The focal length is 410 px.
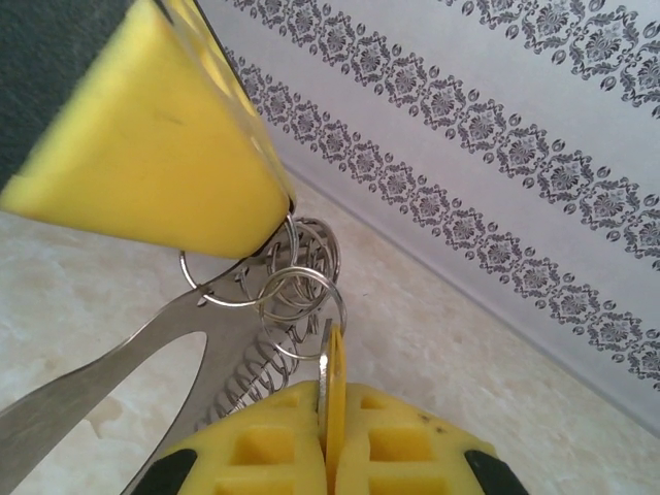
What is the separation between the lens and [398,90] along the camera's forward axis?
558 mm

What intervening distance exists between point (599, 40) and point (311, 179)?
42.0 centimetres

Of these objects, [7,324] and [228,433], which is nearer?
[228,433]

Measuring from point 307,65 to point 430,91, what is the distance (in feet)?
0.641

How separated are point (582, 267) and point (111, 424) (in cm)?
55.4

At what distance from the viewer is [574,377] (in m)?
0.574

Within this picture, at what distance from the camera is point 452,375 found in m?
0.471

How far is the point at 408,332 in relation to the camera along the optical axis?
0.497 m

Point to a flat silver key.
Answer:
(323, 369)

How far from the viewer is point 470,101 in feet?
1.697

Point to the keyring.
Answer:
[298,279]

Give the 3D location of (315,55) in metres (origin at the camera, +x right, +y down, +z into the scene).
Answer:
(-0.023, -0.292, 0.600)

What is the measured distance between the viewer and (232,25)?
0.650 m

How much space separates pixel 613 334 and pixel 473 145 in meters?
0.315

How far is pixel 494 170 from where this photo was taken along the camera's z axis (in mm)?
535

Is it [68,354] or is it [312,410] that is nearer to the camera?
[312,410]

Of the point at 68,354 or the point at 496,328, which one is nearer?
the point at 68,354

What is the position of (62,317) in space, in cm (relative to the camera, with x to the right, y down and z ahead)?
(-23.6, 5.7, 35.3)

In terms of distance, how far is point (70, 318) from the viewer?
35.5 cm
